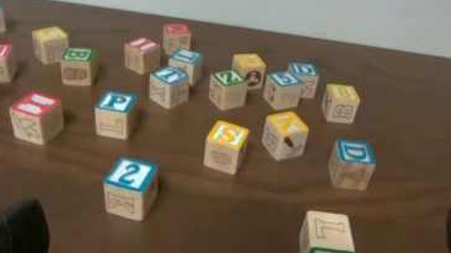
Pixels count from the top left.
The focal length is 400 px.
**How much jaw opening does the block near column 132, row 178 require? No need to be exact. Write numbers in words.**
Thirty-nine millimetres.

